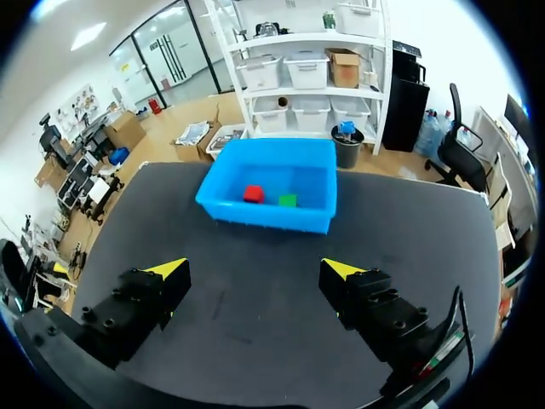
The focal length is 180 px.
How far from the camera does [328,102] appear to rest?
1244 mm

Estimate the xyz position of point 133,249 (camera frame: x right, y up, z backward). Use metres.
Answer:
(-0.307, -0.120, -0.337)

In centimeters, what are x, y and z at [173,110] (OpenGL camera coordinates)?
(-182.1, 181.4, -304.7)

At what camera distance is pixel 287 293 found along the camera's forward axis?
0.238 meters

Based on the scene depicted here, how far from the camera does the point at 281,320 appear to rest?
21.3cm

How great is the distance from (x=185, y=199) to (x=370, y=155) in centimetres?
151.1

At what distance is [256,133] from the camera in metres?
1.578

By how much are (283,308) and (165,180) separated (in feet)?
1.454

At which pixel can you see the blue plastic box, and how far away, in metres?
(266, 217), 0.279 metres

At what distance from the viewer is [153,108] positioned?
3.099 metres

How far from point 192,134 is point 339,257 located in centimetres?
174.4

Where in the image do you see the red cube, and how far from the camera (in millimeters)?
[253, 192], 324 millimeters

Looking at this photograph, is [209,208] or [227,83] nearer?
[209,208]

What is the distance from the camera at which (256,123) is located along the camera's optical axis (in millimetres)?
1568

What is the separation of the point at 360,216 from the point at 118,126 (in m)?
3.419

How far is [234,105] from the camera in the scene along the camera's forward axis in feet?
7.845

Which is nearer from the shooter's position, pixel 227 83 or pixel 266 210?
pixel 266 210

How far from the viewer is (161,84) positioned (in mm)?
2928

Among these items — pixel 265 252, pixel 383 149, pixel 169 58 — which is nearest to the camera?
pixel 265 252
